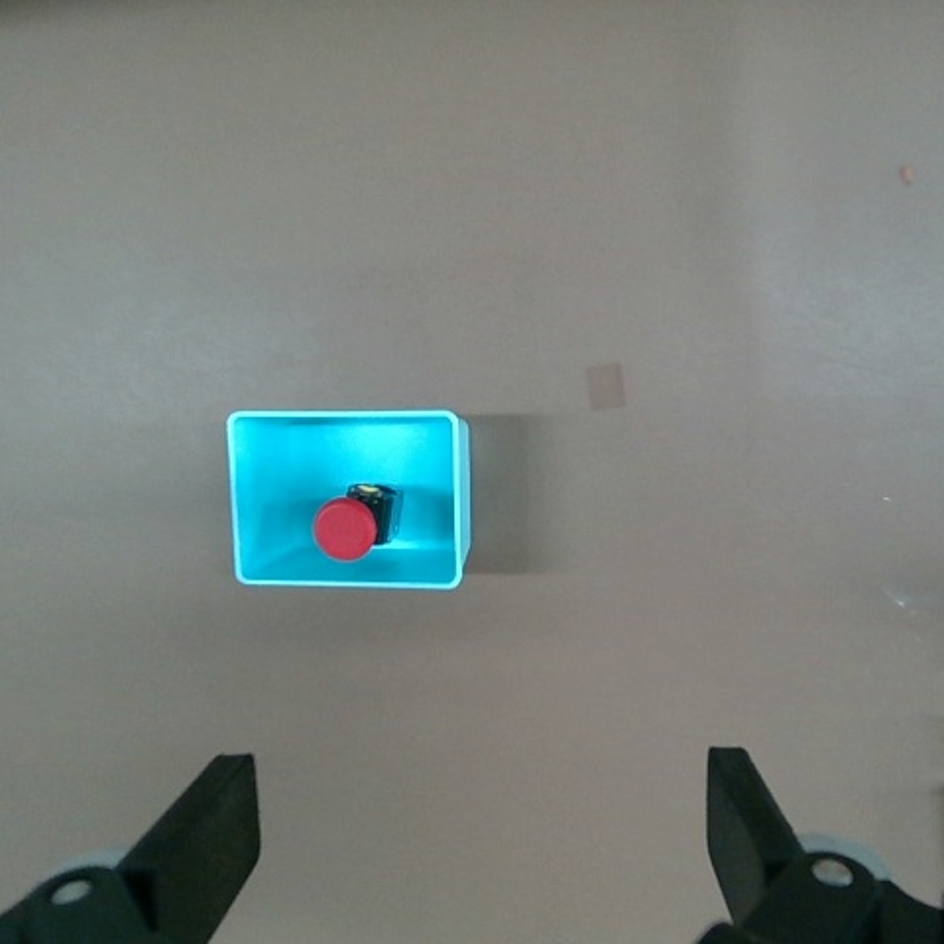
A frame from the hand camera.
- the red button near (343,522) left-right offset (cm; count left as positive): +10.5
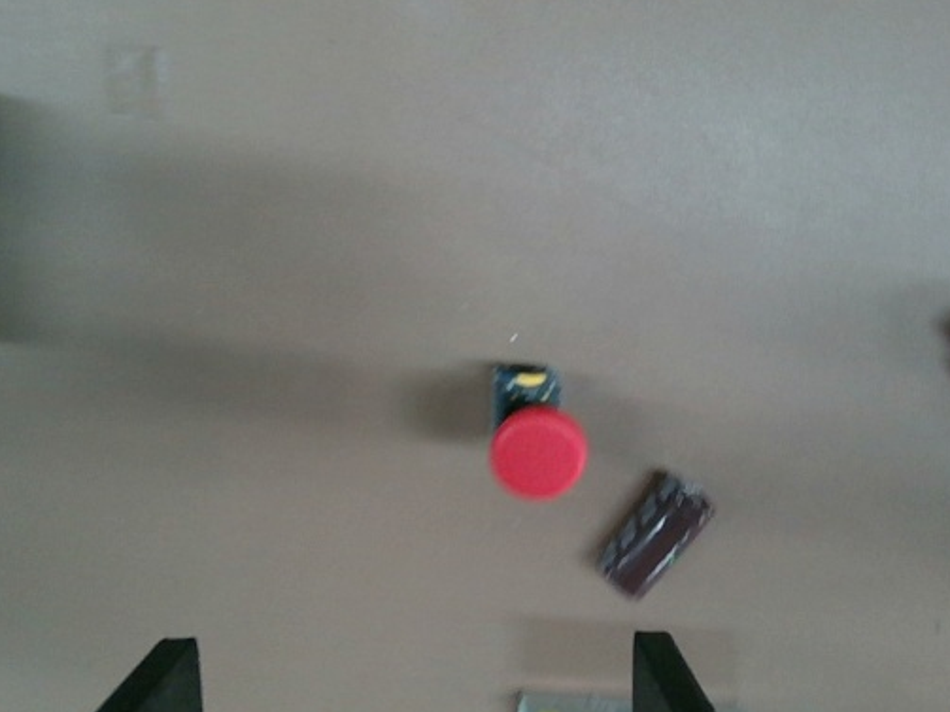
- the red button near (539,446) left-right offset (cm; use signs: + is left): -3.8
